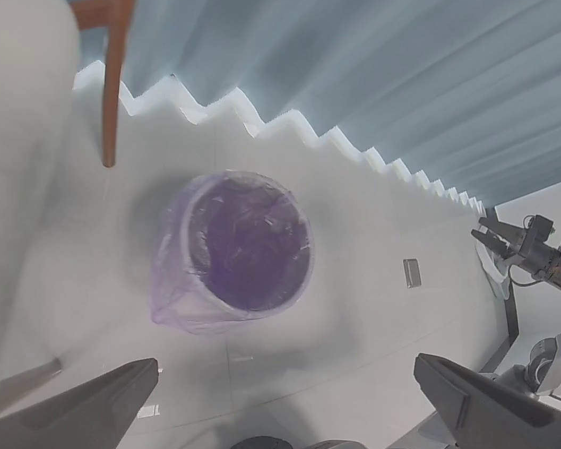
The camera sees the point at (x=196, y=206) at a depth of 37.7 centimetres.
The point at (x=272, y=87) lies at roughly 71.3 centimetres from the camera.
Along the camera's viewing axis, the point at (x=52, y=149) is 14.6 centimetres out.
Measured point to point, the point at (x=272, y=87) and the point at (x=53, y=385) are 84.7 centimetres apart.
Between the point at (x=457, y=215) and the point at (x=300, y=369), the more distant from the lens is the point at (x=457, y=215).
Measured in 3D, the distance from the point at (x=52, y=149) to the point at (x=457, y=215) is 185.3 centimetres.
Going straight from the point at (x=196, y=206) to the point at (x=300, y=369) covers 50.8 centimetres.
